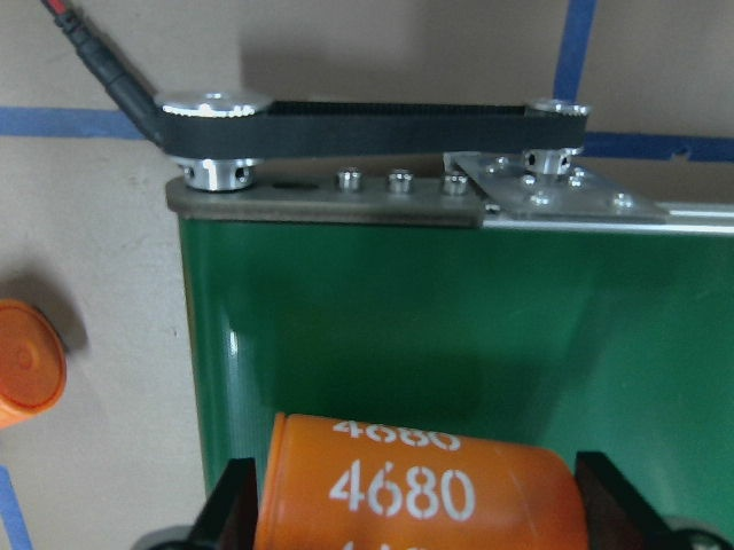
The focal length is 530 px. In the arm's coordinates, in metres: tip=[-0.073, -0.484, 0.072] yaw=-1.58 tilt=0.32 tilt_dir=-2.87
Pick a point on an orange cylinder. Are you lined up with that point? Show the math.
Orange cylinder: at (419, 494)
Going straight down, the gripper lands at: (405, 440)
Gap right in the picture ≈ -0.003 m
Gap up in the picture ≈ 0.018 m (measured parallel to the ground, though from here the point appears below the landing spot)
Picture right, in the arm's axes = (cos(yaw), sin(yaw)) = (cos(-1.58), sin(-1.58)) = (-0.009, -1.000)
Picture up, in the arm's axes = (-sin(yaw), cos(yaw)) = (1.000, -0.009)
Move = gap right * picture right + gap up * picture up = -0.003 * (-0.009, -1.000) + 0.018 * (1.000, -0.009) = (0.018, 0.003) m
Goal = tip + move = (-0.073, -0.484) + (0.018, 0.003) = (-0.055, -0.481) m
Length of the move = sqrt(0.018^2 + 0.003^2) = 0.018 m
Lined up (within 0.02 m)? 0.018 < 0.02, so yes
